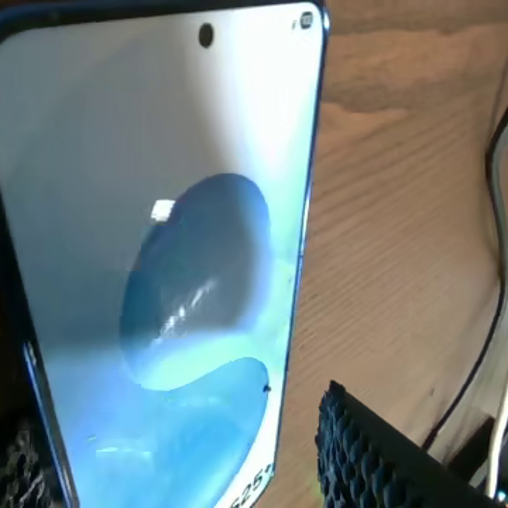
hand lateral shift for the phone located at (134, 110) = 0.007 meters to the left
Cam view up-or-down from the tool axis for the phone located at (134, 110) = up
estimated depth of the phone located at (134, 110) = 0.069 meters
